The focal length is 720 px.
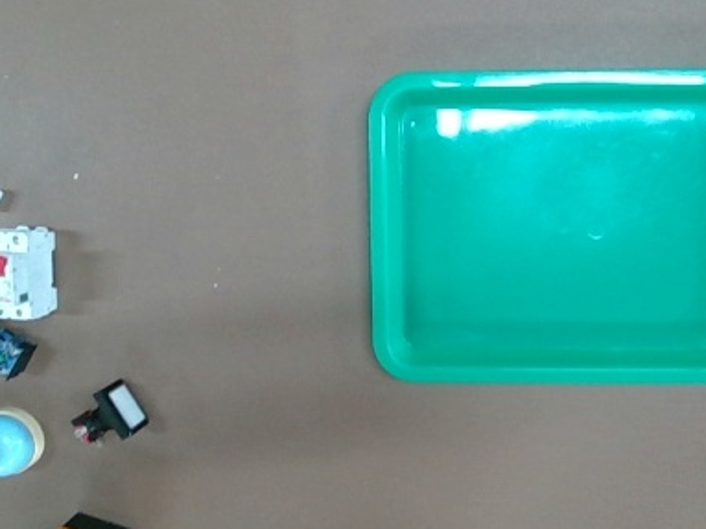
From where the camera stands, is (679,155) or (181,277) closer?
(679,155)

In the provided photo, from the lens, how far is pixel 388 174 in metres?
0.615

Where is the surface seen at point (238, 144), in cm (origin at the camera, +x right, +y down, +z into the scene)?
(-9.9, -10.5, 64.9)

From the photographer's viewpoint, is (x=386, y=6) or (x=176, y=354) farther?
(x=176, y=354)

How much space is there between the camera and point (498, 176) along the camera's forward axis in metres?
0.616

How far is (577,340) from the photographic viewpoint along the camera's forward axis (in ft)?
2.042

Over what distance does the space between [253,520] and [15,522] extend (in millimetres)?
244

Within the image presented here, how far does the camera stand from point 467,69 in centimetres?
60.9

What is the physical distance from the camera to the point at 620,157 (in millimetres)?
597

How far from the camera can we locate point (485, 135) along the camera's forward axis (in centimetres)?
61.4

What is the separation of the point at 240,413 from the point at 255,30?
346 millimetres

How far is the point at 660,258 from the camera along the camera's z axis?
60.1 centimetres

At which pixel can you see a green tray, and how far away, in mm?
[388, 223], 621 mm

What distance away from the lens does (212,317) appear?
674 millimetres

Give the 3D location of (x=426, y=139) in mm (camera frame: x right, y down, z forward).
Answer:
(65, -108, 622)

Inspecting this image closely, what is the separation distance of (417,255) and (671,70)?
0.261m

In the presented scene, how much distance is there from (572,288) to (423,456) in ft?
0.685
